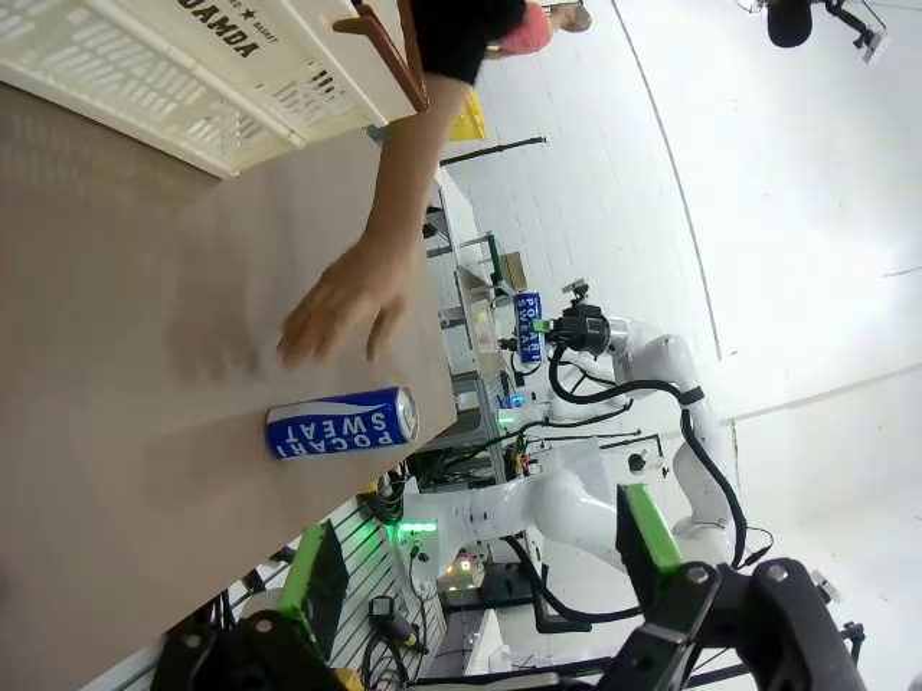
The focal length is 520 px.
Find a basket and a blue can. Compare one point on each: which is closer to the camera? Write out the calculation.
Basket: pixel (228, 85), depth ≈ 29.9 cm
Blue can: pixel (379, 418), depth ≈ 42.8 cm
Depths: 29.9 < 42.8
Answer: basket
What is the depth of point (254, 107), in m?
0.335
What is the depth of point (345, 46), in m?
0.291
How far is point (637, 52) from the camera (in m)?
3.899
